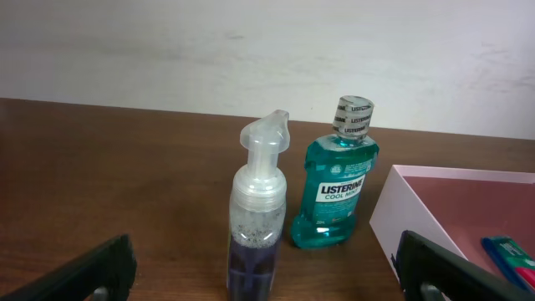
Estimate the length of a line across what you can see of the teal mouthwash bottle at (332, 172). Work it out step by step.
Physical size ~ 6.2 cm
Edge pixels: (305, 164), (362, 182)
Size in pixels = sqrt((362 - 305)**2 + (182 - 164)**2) = 60 px
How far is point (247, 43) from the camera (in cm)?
54.7
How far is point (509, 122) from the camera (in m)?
0.651
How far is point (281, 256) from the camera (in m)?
0.301
